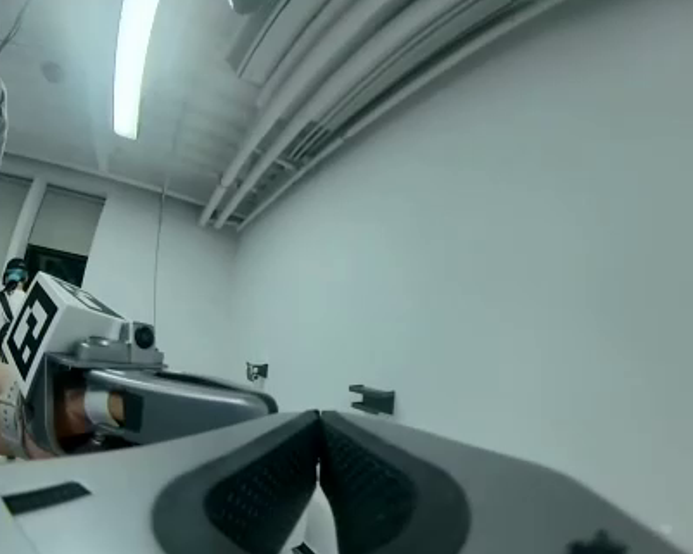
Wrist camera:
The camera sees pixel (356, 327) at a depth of 1.18 m.
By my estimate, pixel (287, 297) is 1.70 m from the camera.
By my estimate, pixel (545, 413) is 0.57 m from the camera.
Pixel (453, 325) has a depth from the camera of 0.84 m.
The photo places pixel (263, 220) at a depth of 2.32 m.
